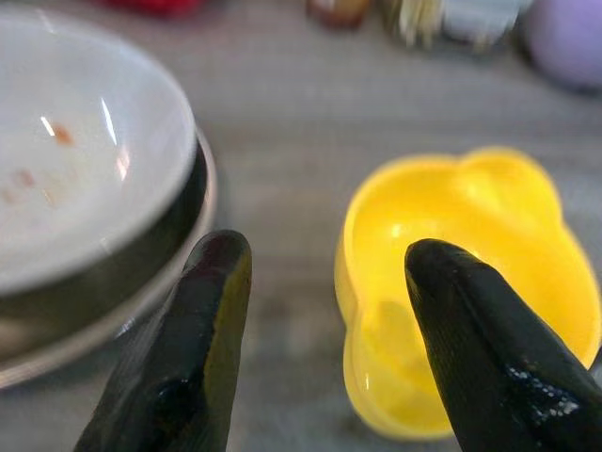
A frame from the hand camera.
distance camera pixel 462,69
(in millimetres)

Around 324 mm.

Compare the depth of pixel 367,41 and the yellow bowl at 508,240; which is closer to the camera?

The yellow bowl at 508,240.

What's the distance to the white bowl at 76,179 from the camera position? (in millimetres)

Around 186 mm.

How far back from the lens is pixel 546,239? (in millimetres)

Around 175 mm.

